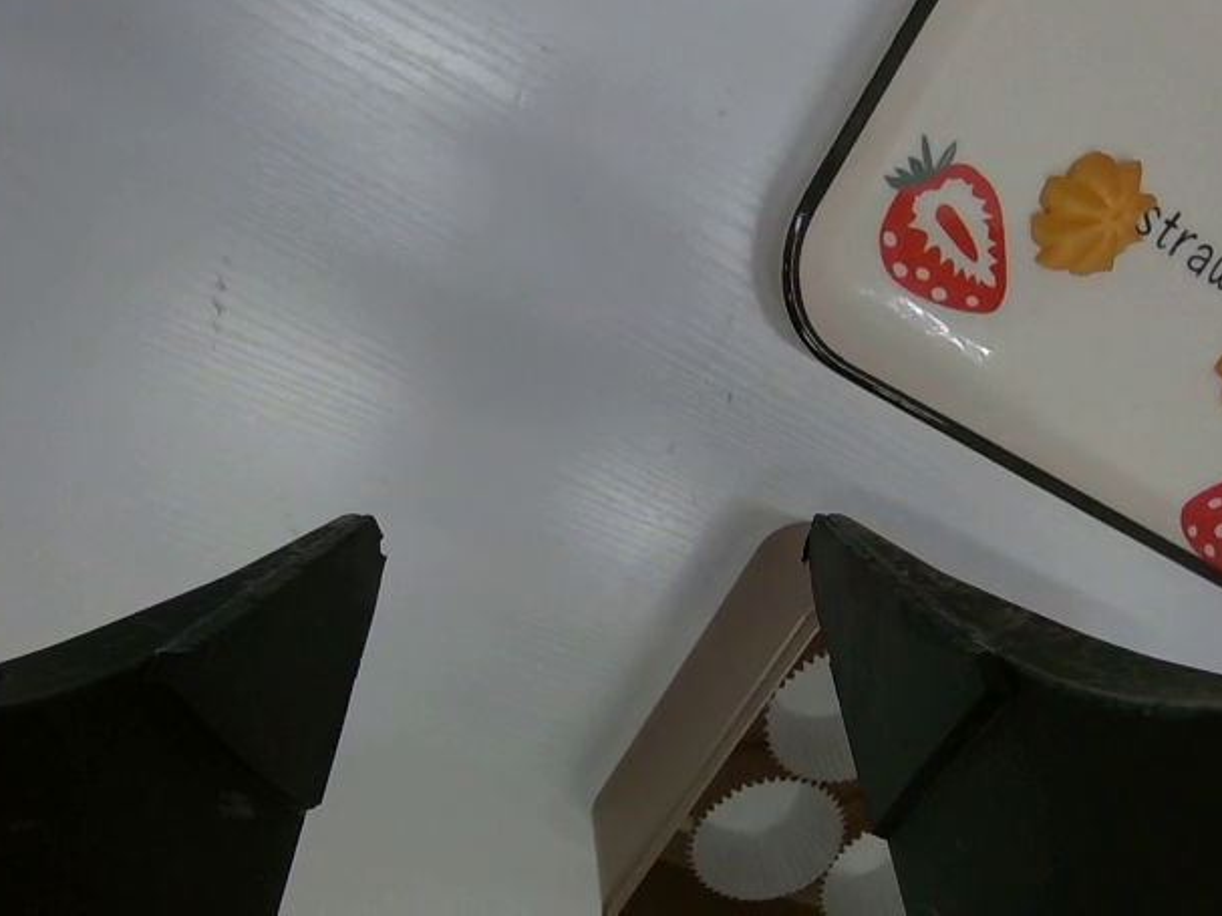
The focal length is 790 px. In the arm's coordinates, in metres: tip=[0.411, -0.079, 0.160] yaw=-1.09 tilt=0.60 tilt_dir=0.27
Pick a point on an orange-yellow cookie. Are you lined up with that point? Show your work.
Orange-yellow cookie: at (1094, 202)
Where the gripper would land if it went straight down: (552, 369)
Gap right in the picture ~ 0.197 m
Gap up in the picture ~ 0.056 m
Picture right, in the arm's axes = (cos(yaw), sin(yaw)) = (cos(-1.09), sin(-1.09)) = (0.462, -0.887)
Picture up, in the arm's axes = (-sin(yaw), cos(yaw)) = (0.887, 0.462)
Move = gap right * picture right + gap up * picture up = 0.197 * (0.462, -0.887) + 0.056 * (0.887, 0.462) = (0.141, -0.149) m
New position = tip + move = (0.411, -0.079) + (0.141, -0.149) = (0.552, -0.228) m
Length of the move = sqrt(0.141**2 + (-0.149)**2) = 0.205 m
Lined up (within 0.02 m)? 0.205 >= 0.02, so no
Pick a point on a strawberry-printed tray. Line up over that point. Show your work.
Strawberry-printed tray: at (1023, 256)
Where the gripper would land if it went straight down: (552, 369)
Gap right in the picture ~ 0.175 m
Gap up in the picture ~ 0.036 m
Picture right, in the arm's axes = (cos(yaw), sin(yaw)) = (cos(-1.09), sin(-1.09)) = (0.462, -0.887)
Picture up, in the arm's axes = (-sin(yaw), cos(yaw)) = (0.887, 0.462)
Move = gap right * picture right + gap up * picture up = 0.175 * (0.462, -0.887) + 0.036 * (0.887, 0.462) = (0.113, -0.139) m
New position = tip + move = (0.411, -0.079) + (0.113, -0.139) = (0.524, -0.218) m
Length of the move = sqrt(0.113**2 + (-0.139)**2) = 0.179 m
Lined up already (within 0.02 m)? 0.179 >= 0.02, so no
